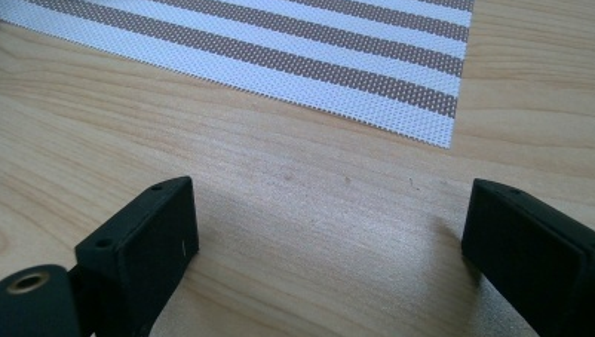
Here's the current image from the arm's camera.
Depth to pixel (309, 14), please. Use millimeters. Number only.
154
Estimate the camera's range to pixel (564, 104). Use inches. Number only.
5.0
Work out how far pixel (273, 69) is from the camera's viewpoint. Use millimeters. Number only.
136
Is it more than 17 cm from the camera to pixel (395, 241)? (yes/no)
No.
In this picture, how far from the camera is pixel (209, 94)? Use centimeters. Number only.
13.0
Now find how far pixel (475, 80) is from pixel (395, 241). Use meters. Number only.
0.081
